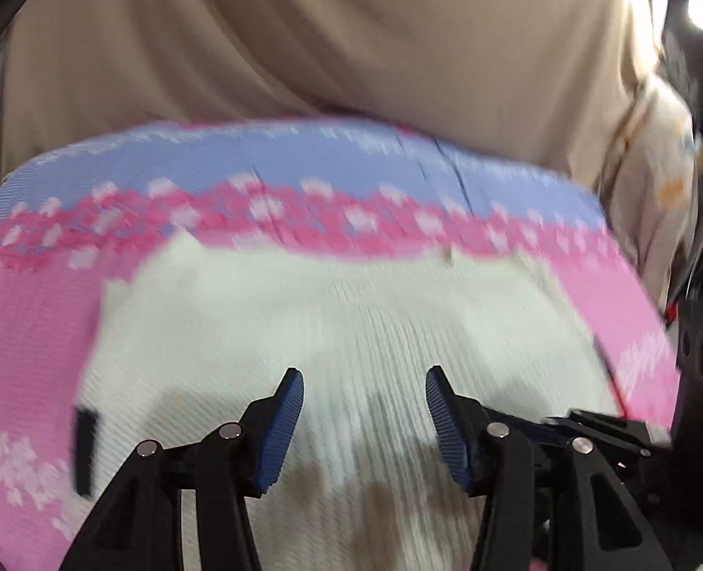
the depth at the white garment near (344, 319)? 0.221 m
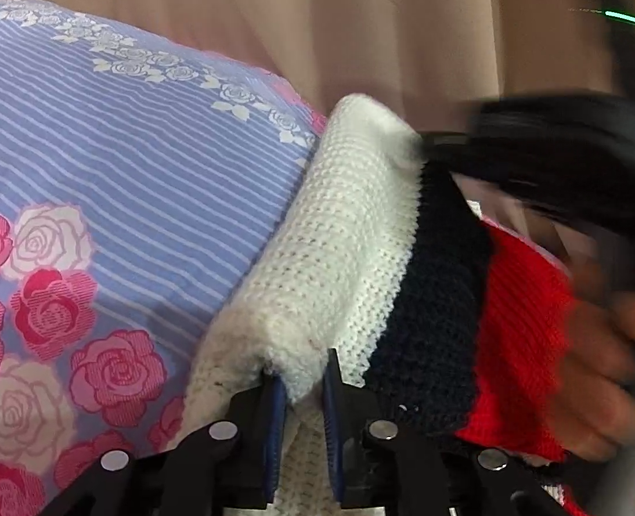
the depth at the small knit sweater near (350, 252)? 0.137 m
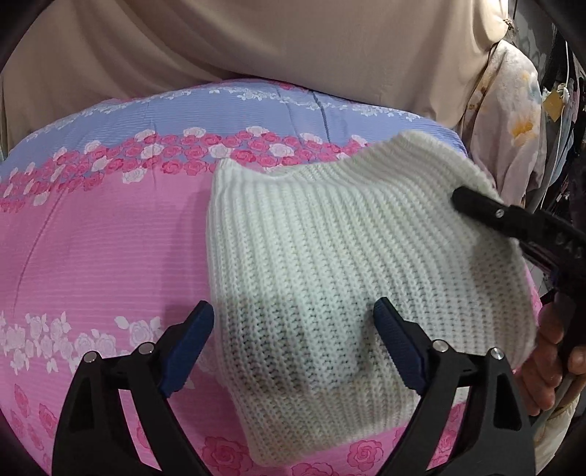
the depth at the cream knitted garment near (330, 278)? 0.133 m
